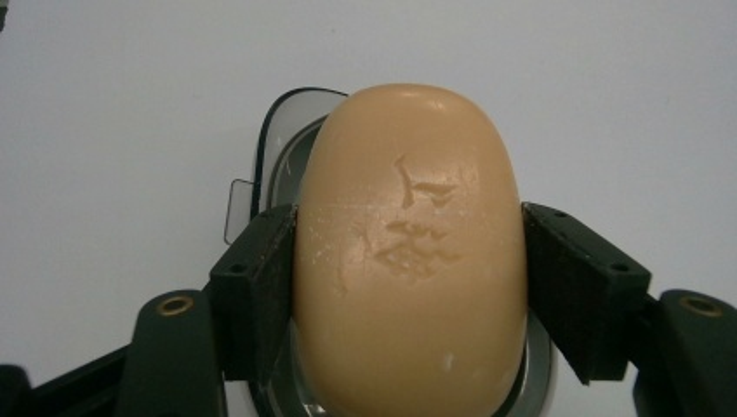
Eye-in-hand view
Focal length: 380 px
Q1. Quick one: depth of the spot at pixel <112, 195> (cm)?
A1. It's roughly 17.6 cm from the lens.

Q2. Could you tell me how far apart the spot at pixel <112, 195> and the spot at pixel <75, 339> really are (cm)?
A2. About 6.6 cm, straight-line.

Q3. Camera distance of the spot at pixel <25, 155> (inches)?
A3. That's 7.3 in.

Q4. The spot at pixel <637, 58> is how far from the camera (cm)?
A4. 24.6 cm or so.

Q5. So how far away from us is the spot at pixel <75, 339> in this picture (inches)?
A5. The spot at pixel <75, 339> sits about 5.7 in away.

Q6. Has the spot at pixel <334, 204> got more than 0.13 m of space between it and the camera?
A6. No.

